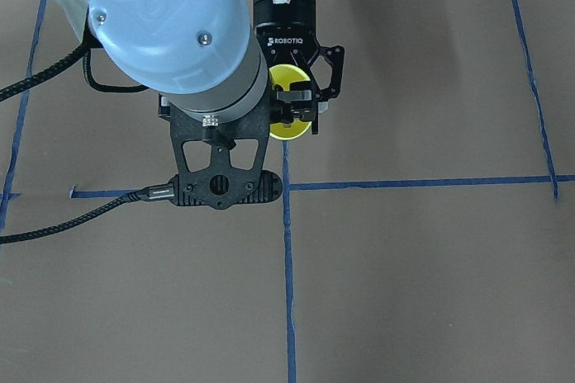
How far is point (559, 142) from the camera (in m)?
0.884
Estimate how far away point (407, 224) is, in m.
0.817
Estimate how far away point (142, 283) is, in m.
0.769
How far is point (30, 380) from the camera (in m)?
0.718
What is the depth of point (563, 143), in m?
0.884
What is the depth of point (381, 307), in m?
0.772
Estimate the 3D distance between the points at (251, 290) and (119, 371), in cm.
19.0
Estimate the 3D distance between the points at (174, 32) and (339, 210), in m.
0.572
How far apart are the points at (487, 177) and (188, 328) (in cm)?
47.2
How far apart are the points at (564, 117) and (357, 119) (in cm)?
32.9
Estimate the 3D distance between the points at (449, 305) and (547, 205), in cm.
21.4
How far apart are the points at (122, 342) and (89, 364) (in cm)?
4.6
